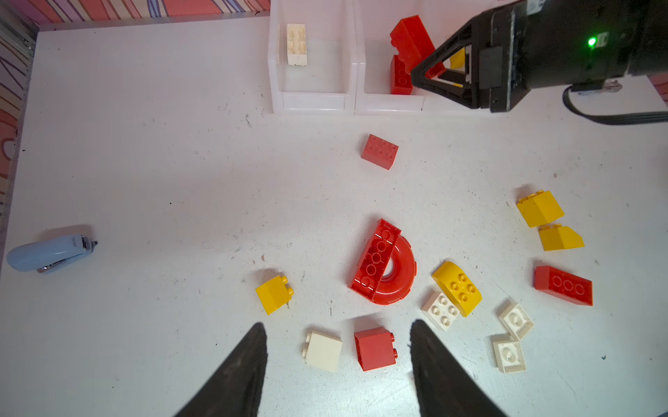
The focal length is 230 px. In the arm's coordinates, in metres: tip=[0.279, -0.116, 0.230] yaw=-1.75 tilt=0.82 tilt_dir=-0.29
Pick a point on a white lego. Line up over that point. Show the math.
White lego: at (324, 351)
Spot straight below the gripper: (315, 308)
Gap right in the image ≈ 0.011 m
Gap up in the image ≈ -0.044 m
Image right, in the arm's axes = (cos(yaw), sin(yaw)) = (cos(-1.75), sin(-1.75)) = (-0.178, -0.984)
Image up, in the arm's axes = (-sin(yaw), cos(yaw)) = (0.984, -0.178)
Move = gap right × image right + gap up × image up = 0.011 × (-0.178, -0.984) + (-0.044) × (0.984, -0.178) = (-0.045, -0.003) m
New position = tip + move = (0.279, -0.116) + (-0.045, -0.003) = (0.234, -0.119) m
Distance to move = √((-0.045)² + (-0.003)²) = 0.045 m
Lined up before moving (within 0.02 m)? 0.045 ≥ 0.02, so no
